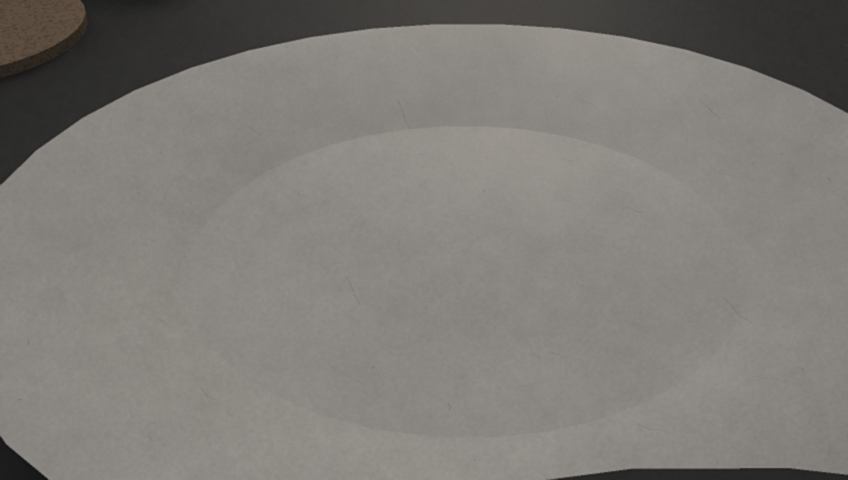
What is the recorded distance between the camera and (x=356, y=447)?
0.215 meters

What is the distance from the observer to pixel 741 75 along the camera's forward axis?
33.1 centimetres

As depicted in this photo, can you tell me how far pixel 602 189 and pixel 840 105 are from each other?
0.310 ft

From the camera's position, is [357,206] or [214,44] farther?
[214,44]

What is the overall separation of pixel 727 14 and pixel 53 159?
235mm

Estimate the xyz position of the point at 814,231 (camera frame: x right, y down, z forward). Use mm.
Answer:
(90, -2, 270)

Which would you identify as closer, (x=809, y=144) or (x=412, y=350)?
(x=412, y=350)

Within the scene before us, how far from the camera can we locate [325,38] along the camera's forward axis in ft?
1.172

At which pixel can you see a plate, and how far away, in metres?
[432, 266], 0.271 metres

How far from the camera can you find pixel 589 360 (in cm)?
24.1

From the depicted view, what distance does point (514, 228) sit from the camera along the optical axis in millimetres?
284

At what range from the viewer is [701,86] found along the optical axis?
0.329m

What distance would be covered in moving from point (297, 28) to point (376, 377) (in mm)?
197

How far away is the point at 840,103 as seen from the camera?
0.348 metres

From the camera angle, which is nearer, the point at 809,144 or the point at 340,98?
the point at 809,144

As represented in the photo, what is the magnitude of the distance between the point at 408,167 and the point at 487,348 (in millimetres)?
80

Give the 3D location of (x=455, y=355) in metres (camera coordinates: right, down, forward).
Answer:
(0.007, 0.024, 0.243)

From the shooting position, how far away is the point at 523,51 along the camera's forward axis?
1.154ft
